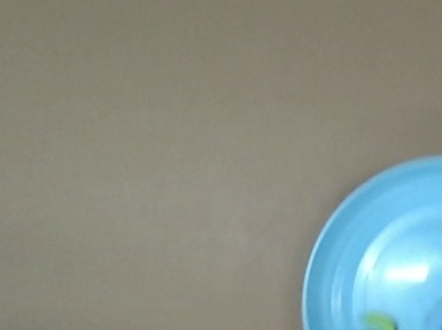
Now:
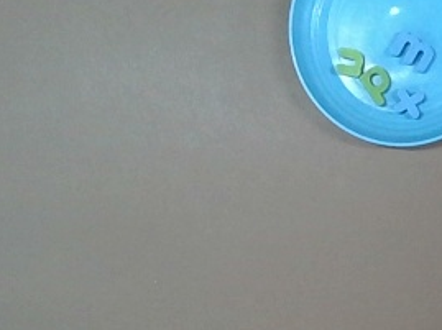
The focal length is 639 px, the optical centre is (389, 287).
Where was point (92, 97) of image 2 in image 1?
out of view
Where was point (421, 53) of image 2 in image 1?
out of view
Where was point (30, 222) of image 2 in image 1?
out of view
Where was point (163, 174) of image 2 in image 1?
out of view
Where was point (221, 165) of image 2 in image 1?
out of view
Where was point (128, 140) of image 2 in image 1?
out of view
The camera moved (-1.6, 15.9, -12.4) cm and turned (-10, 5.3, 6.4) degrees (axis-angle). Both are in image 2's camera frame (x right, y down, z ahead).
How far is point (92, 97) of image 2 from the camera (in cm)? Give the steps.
Match in image 1: out of view, so can't triangulate
Depth by eye ≈ 59.3 cm
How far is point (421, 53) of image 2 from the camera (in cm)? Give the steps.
Match in image 1: out of view, so can't triangulate
Depth by eye ≈ 57.5 cm
